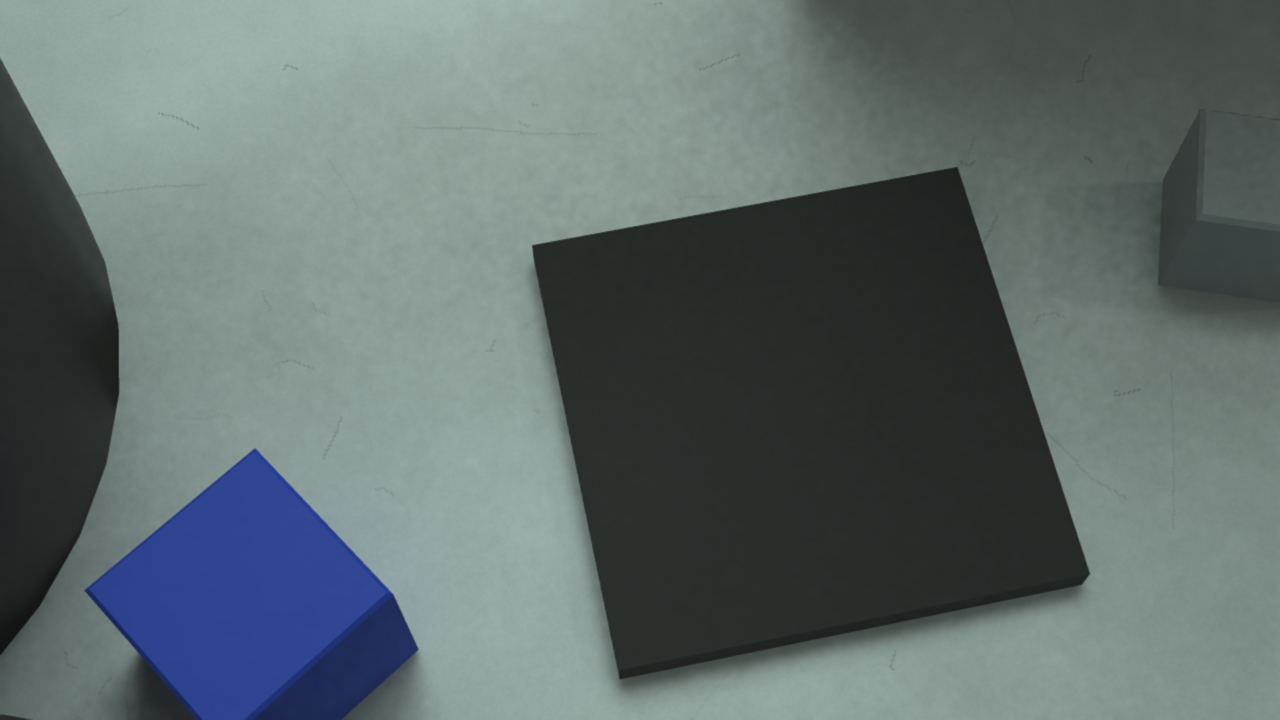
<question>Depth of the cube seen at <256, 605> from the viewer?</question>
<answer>Around 12.8 inches.</answer>
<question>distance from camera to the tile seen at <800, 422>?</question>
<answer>Around 14.8 inches.</answer>
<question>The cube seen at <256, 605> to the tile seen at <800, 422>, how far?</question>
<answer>Around 4.8 inches.</answer>
